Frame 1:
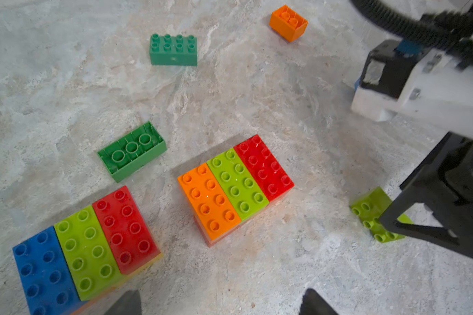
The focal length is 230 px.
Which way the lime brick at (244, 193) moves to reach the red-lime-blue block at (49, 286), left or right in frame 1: left.
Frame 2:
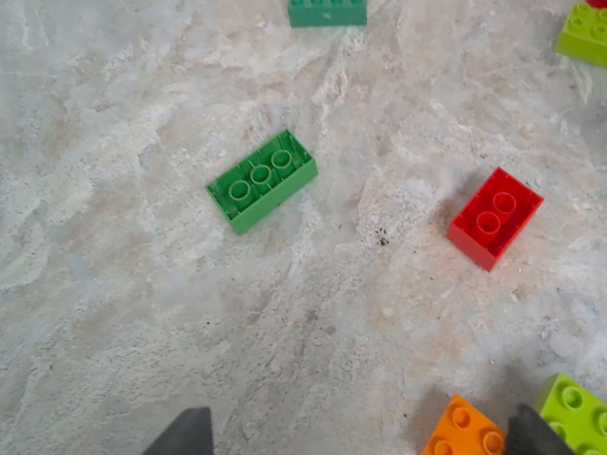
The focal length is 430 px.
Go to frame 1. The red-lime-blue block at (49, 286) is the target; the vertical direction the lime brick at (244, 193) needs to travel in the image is down.
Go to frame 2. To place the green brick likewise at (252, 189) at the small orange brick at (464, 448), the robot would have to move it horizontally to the right in the image.
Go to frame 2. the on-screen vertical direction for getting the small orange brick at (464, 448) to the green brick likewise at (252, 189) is up
